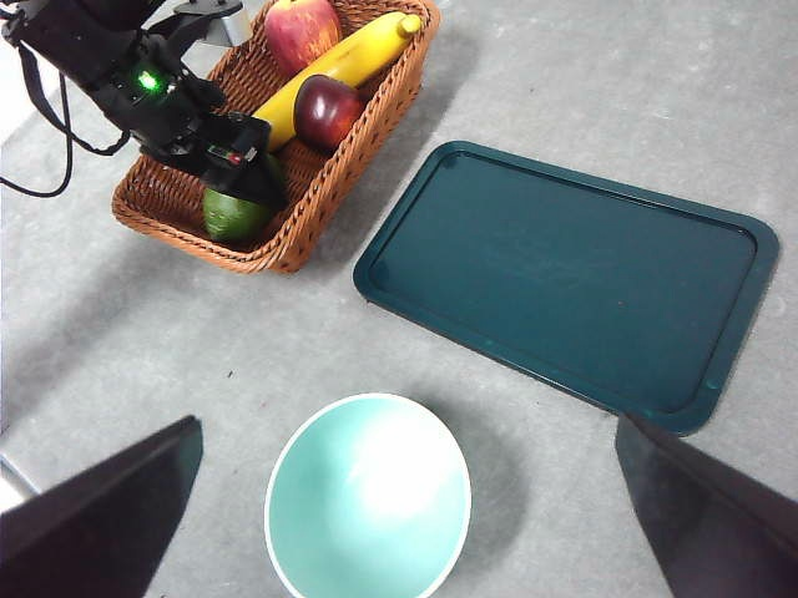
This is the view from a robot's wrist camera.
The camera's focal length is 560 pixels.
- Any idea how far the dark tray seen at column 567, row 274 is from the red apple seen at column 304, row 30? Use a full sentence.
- From the dark tray to the red apple it is 32.5 cm.
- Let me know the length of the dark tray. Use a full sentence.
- Measured end to end, the dark tray is approximately 26.9 cm.
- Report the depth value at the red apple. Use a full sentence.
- Looking through the camera, the red apple is about 51.0 cm away.
